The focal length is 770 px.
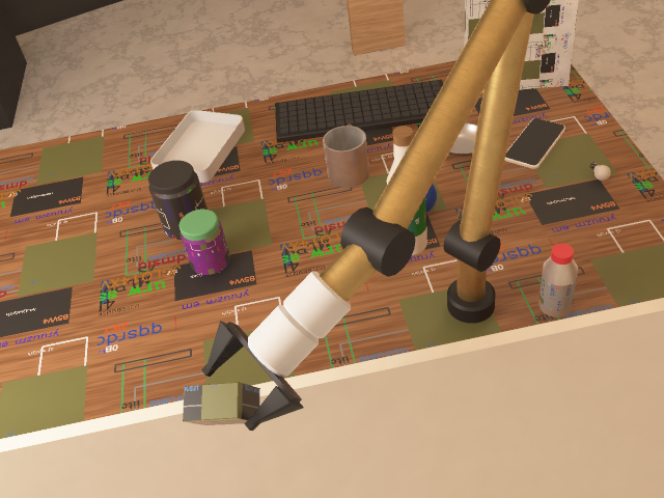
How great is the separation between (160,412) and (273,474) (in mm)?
221

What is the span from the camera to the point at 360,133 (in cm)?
141.7

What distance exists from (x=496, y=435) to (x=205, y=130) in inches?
34.22

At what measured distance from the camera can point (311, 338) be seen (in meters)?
0.814

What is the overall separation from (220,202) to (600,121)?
2.446ft

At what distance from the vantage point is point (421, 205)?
1222mm

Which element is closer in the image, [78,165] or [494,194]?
[494,194]

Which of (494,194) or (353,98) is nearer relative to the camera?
(494,194)

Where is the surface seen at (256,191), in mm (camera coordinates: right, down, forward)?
(-142, -109, 1453)

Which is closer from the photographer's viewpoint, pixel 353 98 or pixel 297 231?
pixel 297 231

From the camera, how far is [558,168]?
55.13 inches

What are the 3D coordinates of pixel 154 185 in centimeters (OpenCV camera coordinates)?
(-30.2, -10.8, 130.3)

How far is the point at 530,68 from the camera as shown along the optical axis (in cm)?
155.7

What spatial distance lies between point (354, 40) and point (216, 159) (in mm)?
1544

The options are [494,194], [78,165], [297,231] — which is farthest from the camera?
[78,165]

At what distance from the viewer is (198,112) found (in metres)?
1.625

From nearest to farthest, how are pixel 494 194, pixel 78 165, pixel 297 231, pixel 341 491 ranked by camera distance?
pixel 494 194 → pixel 341 491 → pixel 297 231 → pixel 78 165

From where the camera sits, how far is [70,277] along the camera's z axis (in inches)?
52.82

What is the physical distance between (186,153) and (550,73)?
0.758 meters

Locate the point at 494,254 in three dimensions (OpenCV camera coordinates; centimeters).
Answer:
(23.1, 0.8, 109.4)

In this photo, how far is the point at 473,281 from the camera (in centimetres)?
112.0

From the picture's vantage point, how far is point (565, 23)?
4.874 ft

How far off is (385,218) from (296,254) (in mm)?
520
